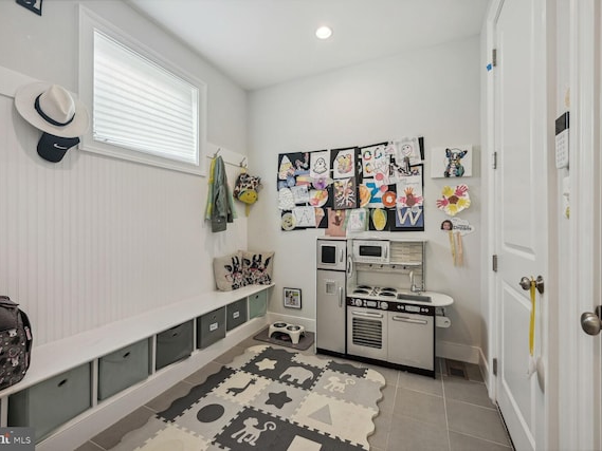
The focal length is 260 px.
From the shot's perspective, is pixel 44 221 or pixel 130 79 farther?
pixel 130 79

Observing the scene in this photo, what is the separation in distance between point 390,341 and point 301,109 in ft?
8.70

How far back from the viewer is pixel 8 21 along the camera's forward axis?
143cm

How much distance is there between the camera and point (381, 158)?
8.62ft

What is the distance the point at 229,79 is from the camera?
308 centimetres

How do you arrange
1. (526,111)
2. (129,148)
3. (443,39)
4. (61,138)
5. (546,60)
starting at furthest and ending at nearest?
1. (443,39)
2. (129,148)
3. (61,138)
4. (526,111)
5. (546,60)

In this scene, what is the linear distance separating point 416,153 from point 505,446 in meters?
2.19

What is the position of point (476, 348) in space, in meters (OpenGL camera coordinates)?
(1.56, -1.09, -2.27)

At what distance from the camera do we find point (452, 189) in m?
2.34

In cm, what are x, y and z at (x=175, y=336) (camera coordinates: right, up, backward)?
(-96, -84, -194)

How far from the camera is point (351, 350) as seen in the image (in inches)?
91.1

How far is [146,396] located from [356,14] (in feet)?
10.9

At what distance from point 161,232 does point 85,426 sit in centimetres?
136

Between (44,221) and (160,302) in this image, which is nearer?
(44,221)

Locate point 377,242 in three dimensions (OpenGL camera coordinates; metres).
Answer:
(0.73, -0.16, -2.46)

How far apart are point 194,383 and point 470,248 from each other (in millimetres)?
2577

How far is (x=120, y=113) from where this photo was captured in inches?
78.5

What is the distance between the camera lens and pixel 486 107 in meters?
1.96

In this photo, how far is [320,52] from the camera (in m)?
2.58

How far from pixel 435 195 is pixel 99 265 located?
9.27 feet

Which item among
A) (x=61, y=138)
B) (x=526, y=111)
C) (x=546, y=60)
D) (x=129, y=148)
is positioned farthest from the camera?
(x=129, y=148)

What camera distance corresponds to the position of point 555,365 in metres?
0.93

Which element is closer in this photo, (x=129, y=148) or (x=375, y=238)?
(x=129, y=148)
